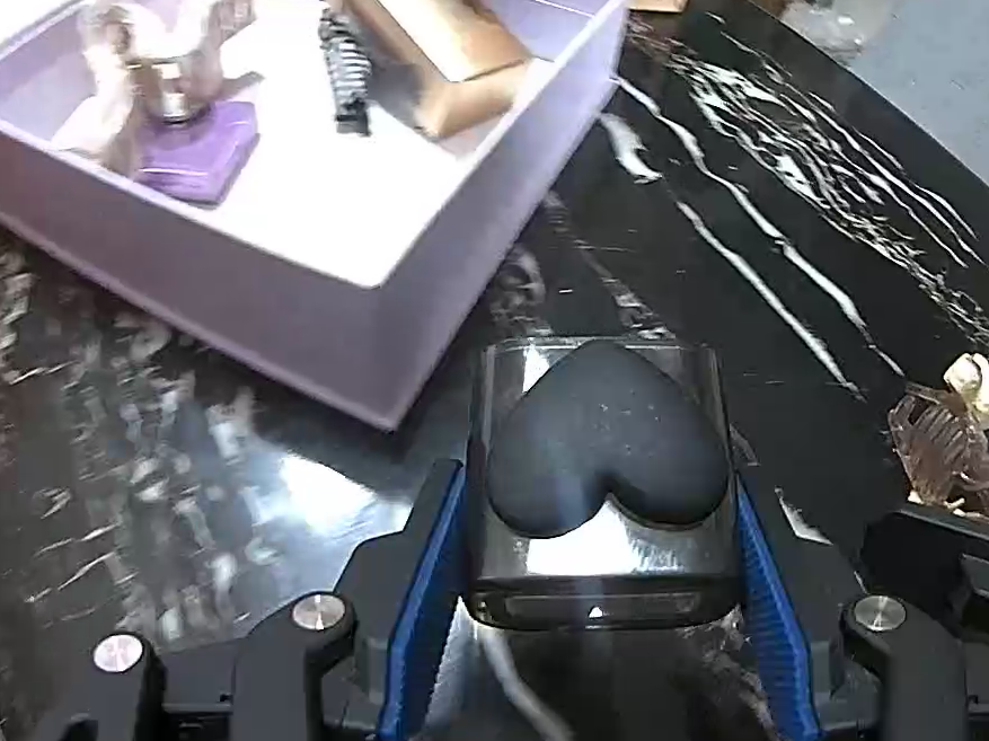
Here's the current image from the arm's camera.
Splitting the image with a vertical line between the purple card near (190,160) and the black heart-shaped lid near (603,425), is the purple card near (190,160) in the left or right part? left
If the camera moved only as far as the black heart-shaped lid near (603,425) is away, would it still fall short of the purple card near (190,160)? yes
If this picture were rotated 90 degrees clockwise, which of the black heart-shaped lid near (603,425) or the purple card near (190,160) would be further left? the black heart-shaped lid
